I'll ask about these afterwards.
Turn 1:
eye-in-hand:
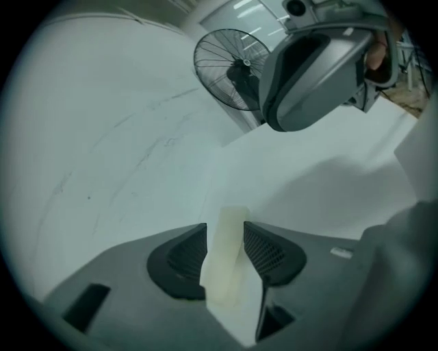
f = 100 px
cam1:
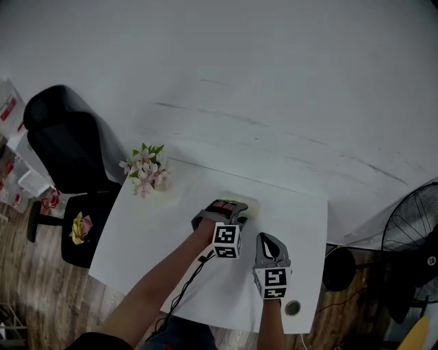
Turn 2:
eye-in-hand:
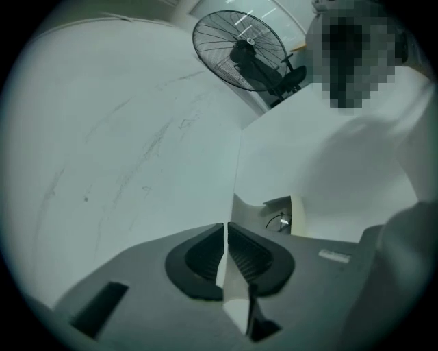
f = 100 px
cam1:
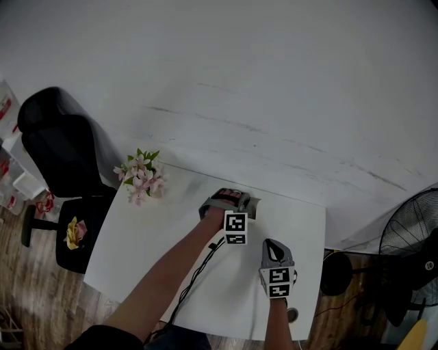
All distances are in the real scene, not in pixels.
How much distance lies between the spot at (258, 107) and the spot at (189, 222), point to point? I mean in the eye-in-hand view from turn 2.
Estimated: 1.054 m.
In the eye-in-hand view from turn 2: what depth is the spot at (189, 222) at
Maybe 0.166 m.
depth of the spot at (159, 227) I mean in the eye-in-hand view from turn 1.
Maybe 0.193 m.
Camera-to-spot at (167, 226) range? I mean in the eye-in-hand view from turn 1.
The camera is 0.208 m from the spot at (167, 226).
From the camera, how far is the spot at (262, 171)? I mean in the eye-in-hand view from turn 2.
About 0.234 m from the camera.
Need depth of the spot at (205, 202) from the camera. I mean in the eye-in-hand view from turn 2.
Somewhere near 0.199 m.
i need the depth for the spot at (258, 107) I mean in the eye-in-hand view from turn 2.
0.833 m from the camera.
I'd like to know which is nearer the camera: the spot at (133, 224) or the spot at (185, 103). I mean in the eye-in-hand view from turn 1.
The spot at (133, 224) sits closer.
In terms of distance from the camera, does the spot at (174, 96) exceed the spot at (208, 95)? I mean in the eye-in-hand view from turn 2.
No
